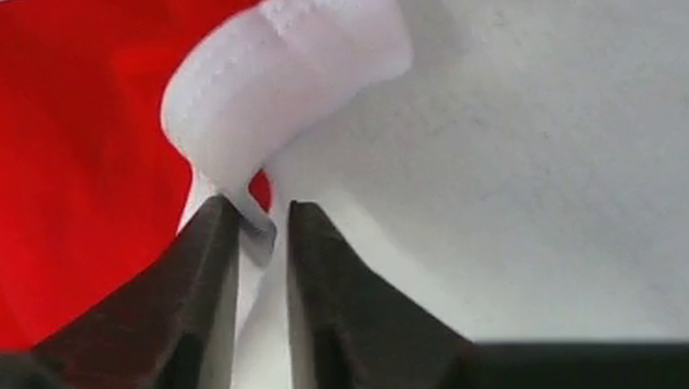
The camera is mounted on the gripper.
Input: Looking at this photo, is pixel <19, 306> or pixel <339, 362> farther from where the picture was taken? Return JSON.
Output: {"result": "pixel <19, 306>"}
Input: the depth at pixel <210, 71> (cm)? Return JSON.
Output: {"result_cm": 13.4}
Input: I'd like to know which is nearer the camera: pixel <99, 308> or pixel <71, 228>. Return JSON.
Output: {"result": "pixel <99, 308>"}
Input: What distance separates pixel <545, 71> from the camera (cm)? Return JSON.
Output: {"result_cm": 15.0}
